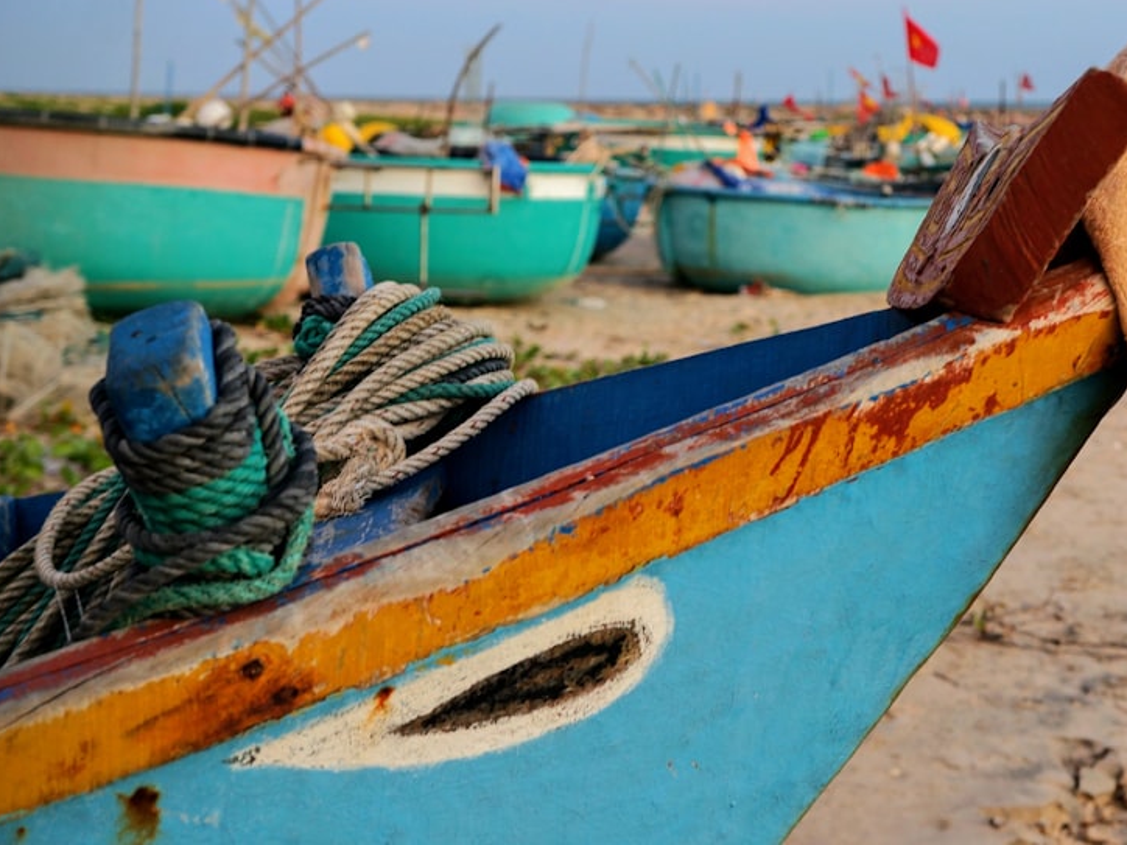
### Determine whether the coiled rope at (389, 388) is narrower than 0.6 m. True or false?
true

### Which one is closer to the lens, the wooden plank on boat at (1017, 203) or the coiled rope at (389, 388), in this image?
wooden plank on boat

